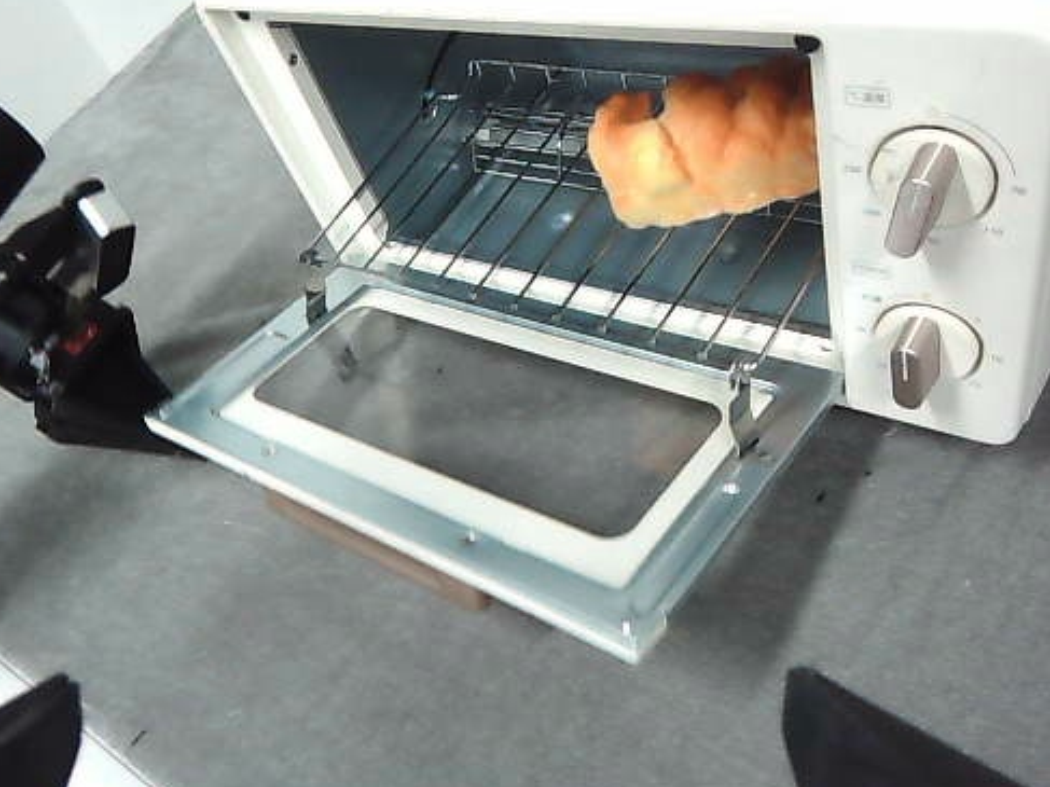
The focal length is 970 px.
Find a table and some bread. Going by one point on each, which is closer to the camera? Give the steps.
Table: pixel (374, 755), depth ≈ 42.0 cm
Bread: pixel (706, 143), depth ≈ 36.3 cm
Comparison: 36.3 < 42.0
Closer: bread
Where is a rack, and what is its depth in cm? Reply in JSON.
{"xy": [544, 195], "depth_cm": 50.8}
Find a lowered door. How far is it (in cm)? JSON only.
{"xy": [490, 462], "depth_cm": 49.1}
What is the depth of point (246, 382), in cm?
47.6
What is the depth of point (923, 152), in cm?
28.5
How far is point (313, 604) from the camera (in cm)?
47.9
